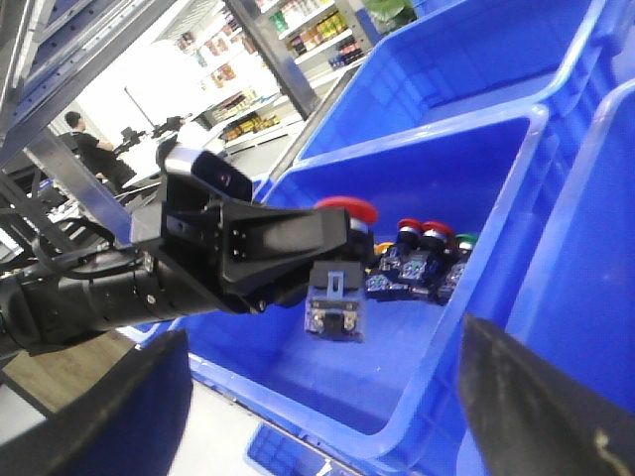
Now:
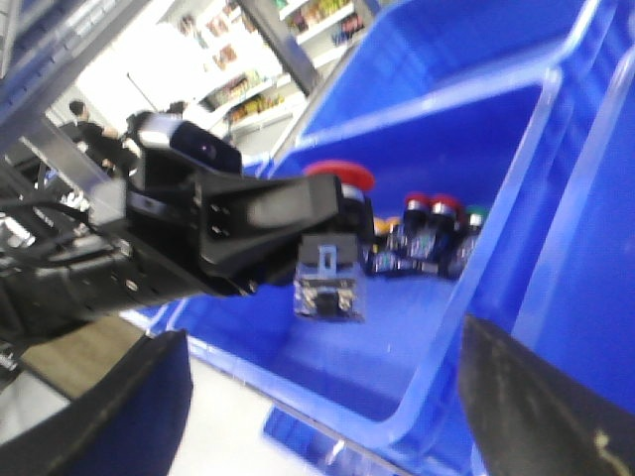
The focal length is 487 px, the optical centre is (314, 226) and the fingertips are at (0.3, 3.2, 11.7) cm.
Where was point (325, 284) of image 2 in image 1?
[333, 306]
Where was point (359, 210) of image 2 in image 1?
[364, 241]
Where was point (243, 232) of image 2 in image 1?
[260, 256]
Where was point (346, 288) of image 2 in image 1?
[351, 310]
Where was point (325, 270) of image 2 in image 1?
[333, 293]
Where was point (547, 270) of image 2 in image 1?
[530, 295]
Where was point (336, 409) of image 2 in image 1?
[330, 422]
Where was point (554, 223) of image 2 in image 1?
[537, 251]
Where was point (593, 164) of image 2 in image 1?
[575, 196]
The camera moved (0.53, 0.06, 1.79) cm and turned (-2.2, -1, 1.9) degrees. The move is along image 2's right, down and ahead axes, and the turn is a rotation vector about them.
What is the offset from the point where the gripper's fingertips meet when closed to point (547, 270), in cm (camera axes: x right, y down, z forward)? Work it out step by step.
Match in image 1: (530, 295)
Lens distortion: small
Corrected for the turn = (530, 295) rotated by (2.2, 1, -1.9) degrees = (541, 269)
Shift in x = 541 - 547 = -6 px, too small to triangulate
Estimated depth: about 27.8 cm
Right of the camera: about 13.1 cm
Down from the camera: about 2.5 cm
From the fingertips = (right, down, depth) - fingertips = (13.1, 2.5, 27.8) - (0.3, 3.2, 11.7) = (12.8, -0.7, 16.1) cm
Between the fingers? no
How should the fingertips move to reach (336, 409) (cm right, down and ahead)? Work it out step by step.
Match in image 1: (330, 422)
Lens distortion: small
Corrected for the turn = (330, 422) rotated by (2.2, 1, -1.9) degrees = (344, 400)
Shift in y = 400 - 409 = -9 px, too small to triangulate
Estimated depth: about 32.2 cm
Right of the camera = (x - centre x) * depth / focal length = (336 - 314) * 32.2 / 487 = 1.5 cm
Down from the camera = (y - centre y) * depth / focal length = (409 - 226) * 32.2 / 487 = 12.1 cm
From the fingertips = (right, down, depth) - fingertips = (1.5, 12.1, 32.2) - (0.3, 3.2, 11.7) = (1.2, 8.9, 20.5) cm
Between the fingers? no
